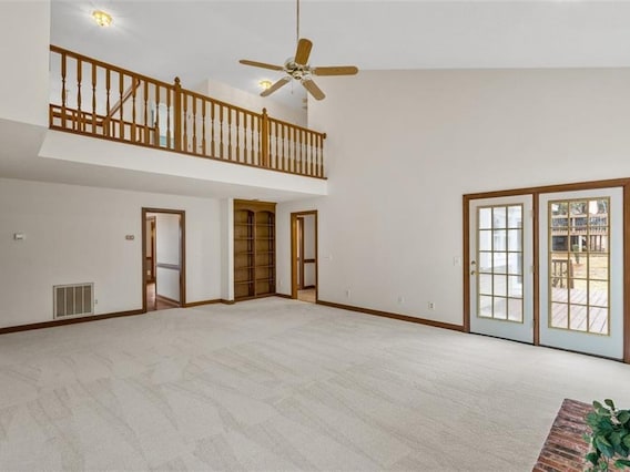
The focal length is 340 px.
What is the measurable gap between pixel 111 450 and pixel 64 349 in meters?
2.76

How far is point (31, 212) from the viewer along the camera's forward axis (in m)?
5.27

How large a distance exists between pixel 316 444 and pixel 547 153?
4505mm

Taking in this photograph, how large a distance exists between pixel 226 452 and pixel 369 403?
1.28m

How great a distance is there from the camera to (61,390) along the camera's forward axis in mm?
3153

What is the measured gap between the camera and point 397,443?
2.45 metres

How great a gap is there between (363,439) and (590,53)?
4146 millimetres

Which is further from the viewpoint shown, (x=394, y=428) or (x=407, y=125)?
(x=407, y=125)

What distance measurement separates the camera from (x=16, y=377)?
343cm

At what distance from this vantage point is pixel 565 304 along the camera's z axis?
450cm

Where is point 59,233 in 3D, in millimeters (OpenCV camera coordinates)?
(-4243, -47, 5549)

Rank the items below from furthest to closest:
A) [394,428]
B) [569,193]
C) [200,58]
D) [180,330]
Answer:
[200,58]
[180,330]
[569,193]
[394,428]

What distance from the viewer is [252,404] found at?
294cm

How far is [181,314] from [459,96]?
607 centimetres

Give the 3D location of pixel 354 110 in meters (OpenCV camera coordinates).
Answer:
(0.77, -2.50, 6.87)

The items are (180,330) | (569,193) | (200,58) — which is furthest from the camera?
(200,58)

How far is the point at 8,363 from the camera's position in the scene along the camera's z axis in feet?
12.4

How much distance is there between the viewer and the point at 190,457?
2235 millimetres

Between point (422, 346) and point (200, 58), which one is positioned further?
point (200, 58)

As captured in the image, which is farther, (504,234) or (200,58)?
(200,58)

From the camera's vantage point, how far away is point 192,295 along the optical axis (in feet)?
23.8

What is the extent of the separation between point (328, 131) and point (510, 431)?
612cm

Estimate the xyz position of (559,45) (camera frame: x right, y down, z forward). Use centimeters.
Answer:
(232, -181, 337)
